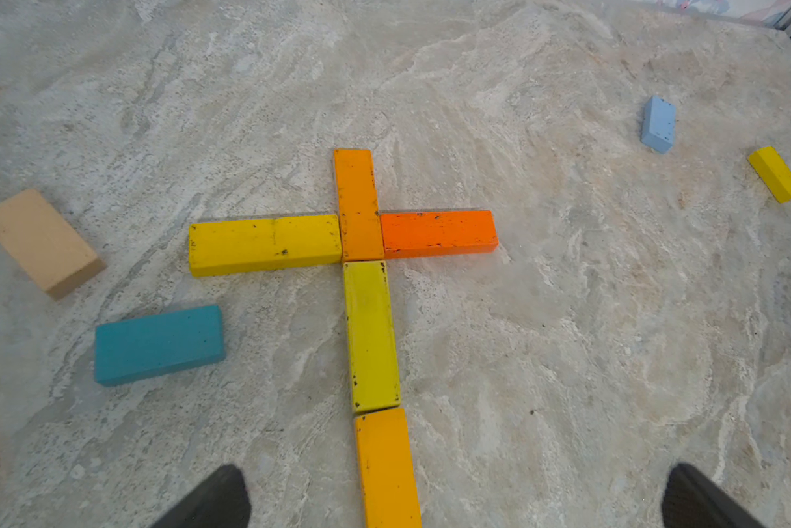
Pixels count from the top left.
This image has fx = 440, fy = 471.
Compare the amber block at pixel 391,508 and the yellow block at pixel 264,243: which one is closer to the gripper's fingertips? The amber block.
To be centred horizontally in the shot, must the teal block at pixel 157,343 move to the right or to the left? Right.
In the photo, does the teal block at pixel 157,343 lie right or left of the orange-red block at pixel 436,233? Left.
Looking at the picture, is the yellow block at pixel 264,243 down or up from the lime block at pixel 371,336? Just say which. Up.
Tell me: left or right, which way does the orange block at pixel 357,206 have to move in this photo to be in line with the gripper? Right.
